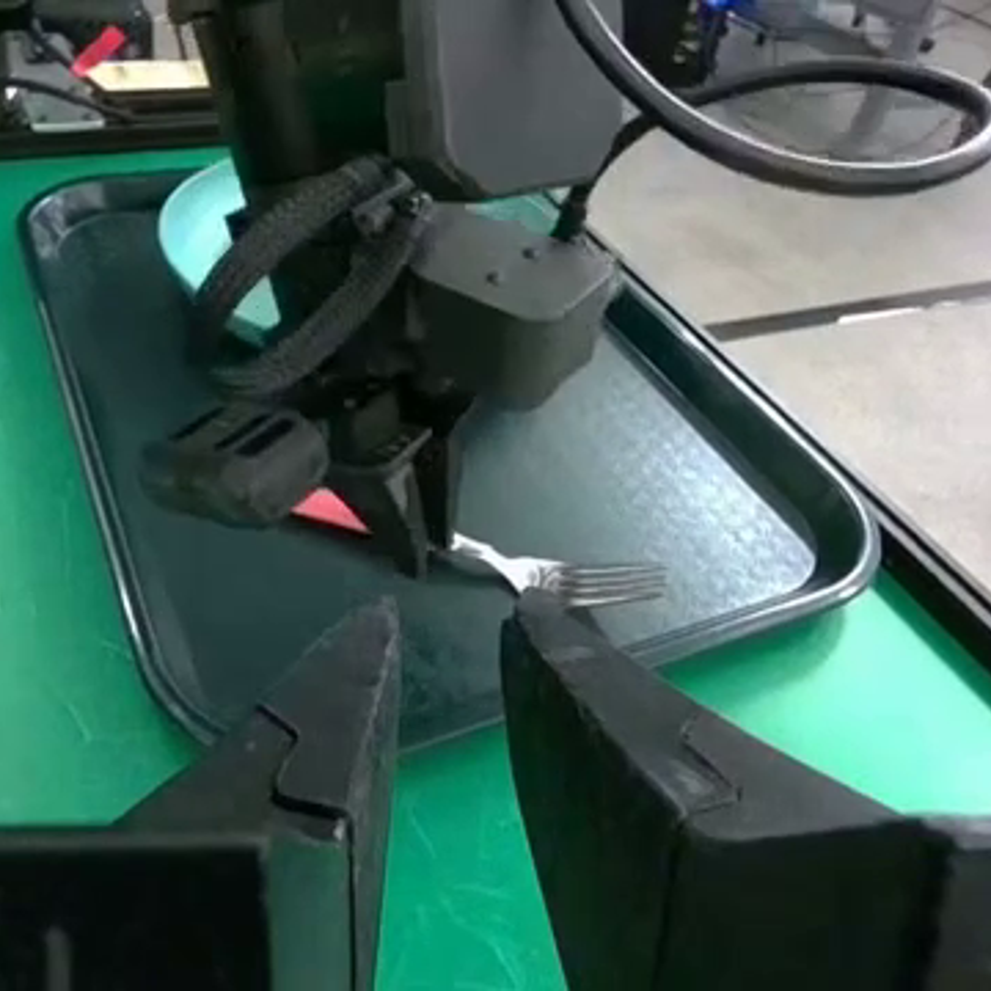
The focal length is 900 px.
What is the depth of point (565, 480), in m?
0.452
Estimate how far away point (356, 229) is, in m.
0.253
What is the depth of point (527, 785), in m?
0.093
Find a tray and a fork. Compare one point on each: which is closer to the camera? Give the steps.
Tray: pixel (653, 469), depth ≈ 46.6 cm
Fork: pixel (587, 587), depth ≈ 40.4 cm
Comparison: 40.4 < 46.6
Closer to the camera: fork
